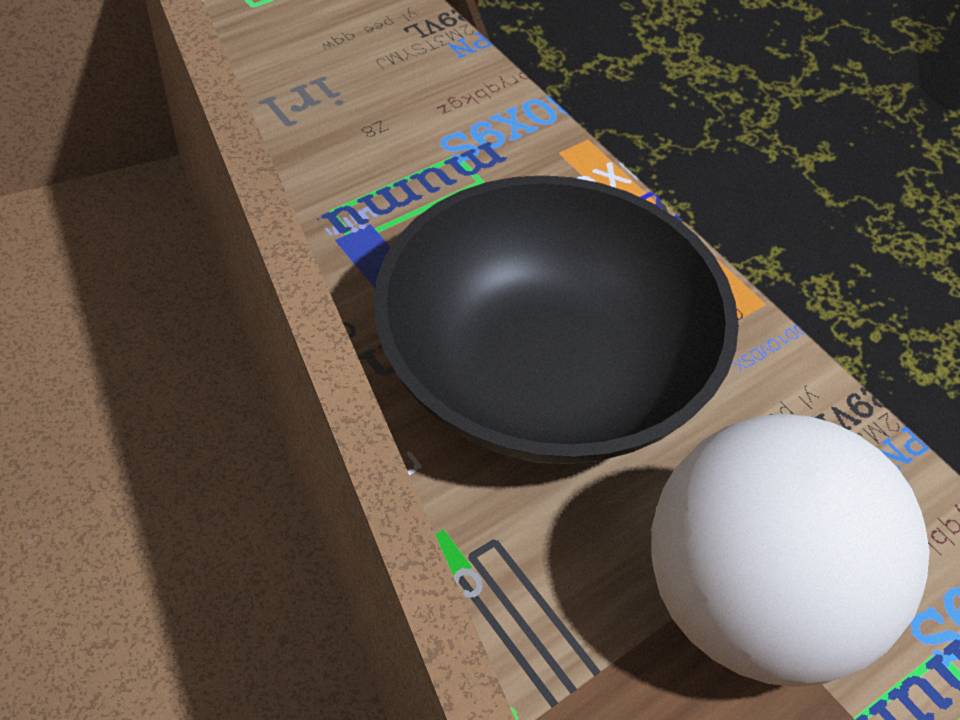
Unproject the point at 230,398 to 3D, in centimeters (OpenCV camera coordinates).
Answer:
(-5.9, 0.9, 26.9)

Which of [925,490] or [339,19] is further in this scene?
[339,19]

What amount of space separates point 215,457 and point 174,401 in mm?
19

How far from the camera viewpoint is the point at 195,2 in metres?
0.245

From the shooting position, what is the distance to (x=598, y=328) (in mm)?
286

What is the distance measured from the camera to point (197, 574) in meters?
0.241

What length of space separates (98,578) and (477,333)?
0.347 feet

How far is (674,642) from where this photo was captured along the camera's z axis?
0.240 metres

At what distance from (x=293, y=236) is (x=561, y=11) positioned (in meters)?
1.662

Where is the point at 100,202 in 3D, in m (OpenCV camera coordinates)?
(-0.103, -0.043, 0.306)

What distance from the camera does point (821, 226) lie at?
1.512 meters

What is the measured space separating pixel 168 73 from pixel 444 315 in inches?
3.53

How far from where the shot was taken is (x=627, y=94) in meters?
1.659

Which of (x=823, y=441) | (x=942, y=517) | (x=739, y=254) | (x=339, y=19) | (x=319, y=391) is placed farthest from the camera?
(x=739, y=254)

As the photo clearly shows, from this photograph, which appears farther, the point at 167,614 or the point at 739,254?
the point at 739,254

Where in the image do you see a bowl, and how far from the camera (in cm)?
[555,318], 28.8 cm

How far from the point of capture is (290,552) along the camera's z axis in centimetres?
24.5

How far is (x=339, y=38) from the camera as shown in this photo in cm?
35.9
